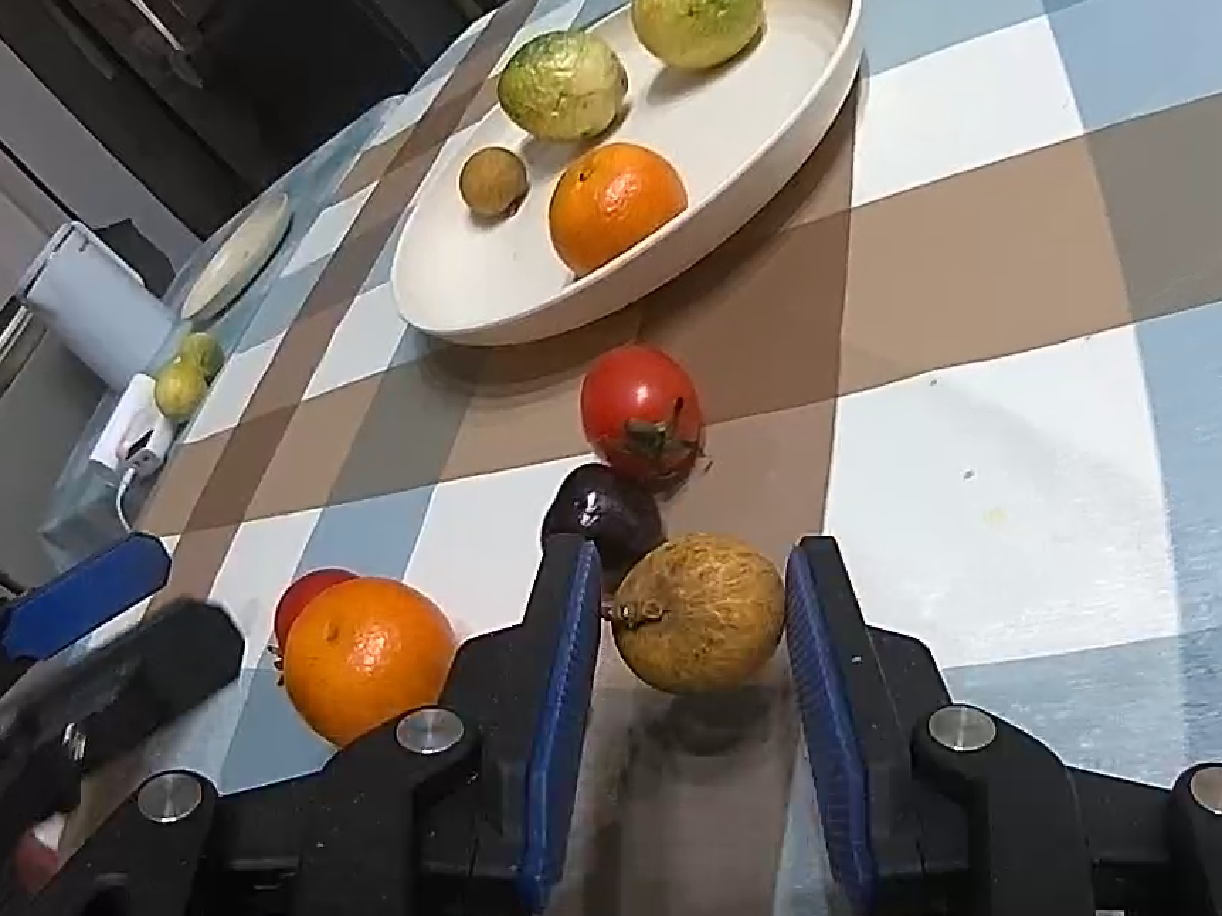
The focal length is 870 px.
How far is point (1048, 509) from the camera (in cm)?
14.2
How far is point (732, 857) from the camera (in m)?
0.132
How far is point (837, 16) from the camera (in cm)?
28.3
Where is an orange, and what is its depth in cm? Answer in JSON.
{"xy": [620, 196], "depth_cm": 23.9}
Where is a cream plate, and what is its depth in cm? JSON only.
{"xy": [737, 125], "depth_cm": 28.8}
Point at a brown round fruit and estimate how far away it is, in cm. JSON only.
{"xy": [494, 176], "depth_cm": 33.3}
